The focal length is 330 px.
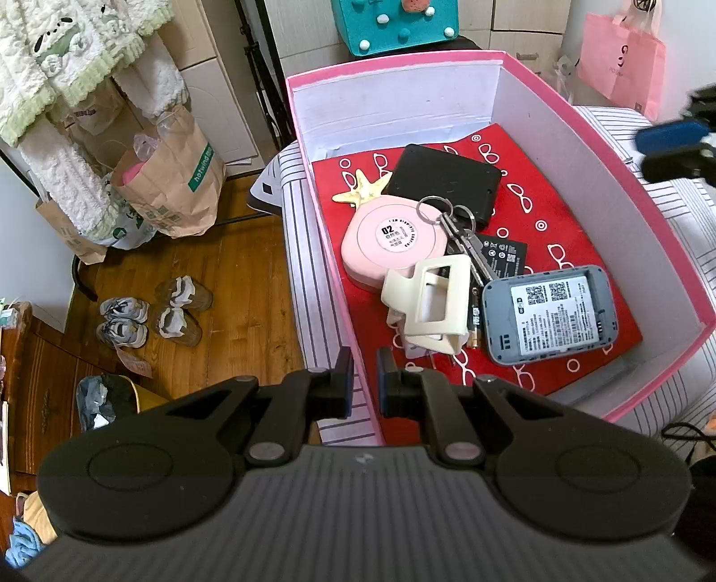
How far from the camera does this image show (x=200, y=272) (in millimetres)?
1098

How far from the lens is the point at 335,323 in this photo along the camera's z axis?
0.247m

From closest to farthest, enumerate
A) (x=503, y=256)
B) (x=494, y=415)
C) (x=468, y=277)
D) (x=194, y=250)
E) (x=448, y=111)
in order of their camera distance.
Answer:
(x=494, y=415), (x=468, y=277), (x=503, y=256), (x=448, y=111), (x=194, y=250)

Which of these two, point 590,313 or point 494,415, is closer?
point 494,415

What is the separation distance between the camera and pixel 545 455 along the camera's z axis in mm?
50

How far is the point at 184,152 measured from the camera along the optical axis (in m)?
0.829

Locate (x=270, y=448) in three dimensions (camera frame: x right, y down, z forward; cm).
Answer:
(-1.8, 3.4, 5.8)

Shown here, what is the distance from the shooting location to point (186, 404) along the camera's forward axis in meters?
0.070

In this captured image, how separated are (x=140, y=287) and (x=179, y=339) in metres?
0.361

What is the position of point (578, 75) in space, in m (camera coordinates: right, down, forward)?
(0.733, -0.684, 0.796)

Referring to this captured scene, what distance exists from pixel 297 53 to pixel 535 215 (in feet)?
2.830

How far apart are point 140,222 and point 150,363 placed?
1.557 feet

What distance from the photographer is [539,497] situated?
0.130 ft

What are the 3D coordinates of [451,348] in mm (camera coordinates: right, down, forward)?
(49, 39, 175)

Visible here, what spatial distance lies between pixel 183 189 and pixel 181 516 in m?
0.976

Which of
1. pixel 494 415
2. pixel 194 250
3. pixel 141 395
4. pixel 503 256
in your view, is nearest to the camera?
pixel 494 415

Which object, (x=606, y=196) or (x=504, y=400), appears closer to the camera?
(x=504, y=400)

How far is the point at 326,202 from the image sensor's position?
0.282 meters

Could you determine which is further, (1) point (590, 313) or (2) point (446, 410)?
(1) point (590, 313)

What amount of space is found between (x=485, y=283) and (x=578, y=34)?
126.8 cm

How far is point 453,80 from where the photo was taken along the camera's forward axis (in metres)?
0.264

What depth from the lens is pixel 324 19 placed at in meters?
0.710

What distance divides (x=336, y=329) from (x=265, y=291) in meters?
0.840
